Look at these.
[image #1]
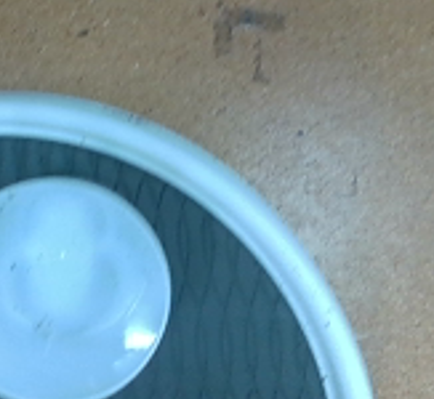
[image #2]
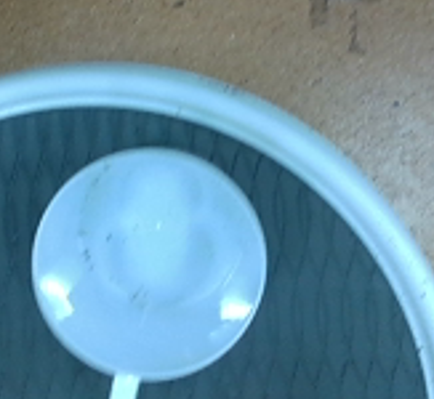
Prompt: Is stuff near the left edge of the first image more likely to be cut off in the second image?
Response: no

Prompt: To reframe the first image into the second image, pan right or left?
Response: left

